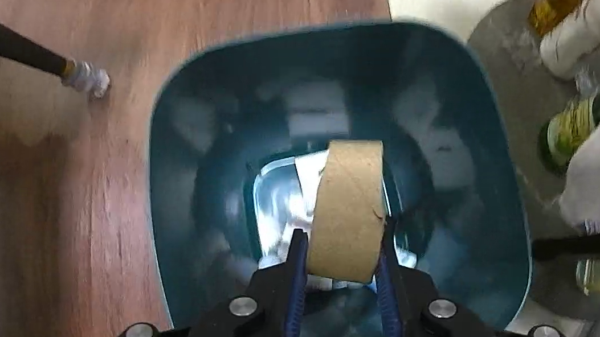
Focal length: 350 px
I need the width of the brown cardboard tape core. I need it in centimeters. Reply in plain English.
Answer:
2.2 cm, roughly.
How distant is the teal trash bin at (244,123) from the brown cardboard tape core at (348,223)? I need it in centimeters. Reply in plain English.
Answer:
approx 25.3 cm
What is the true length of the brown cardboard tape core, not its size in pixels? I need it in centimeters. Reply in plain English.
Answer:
I make the brown cardboard tape core about 5.0 cm.
